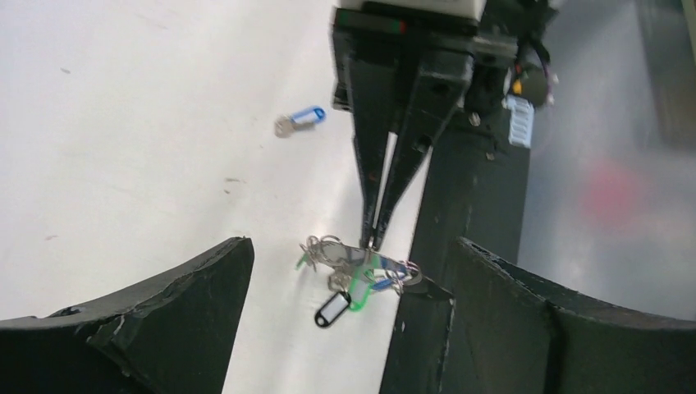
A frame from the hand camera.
From the viewpoint of this photo, the point at (533,103) is 496 millimeters away.
The depth of the point at (373,357) is 387 millimeters.
distance from the point at (61,46) to the point at (373,357) is roughly 590 millimeters
The Euclidean distance from the point at (398,77) to the point at (625,211) measures 448 millimeters.
The distance from the camera to the point at (398,77) is 161 millimeters.
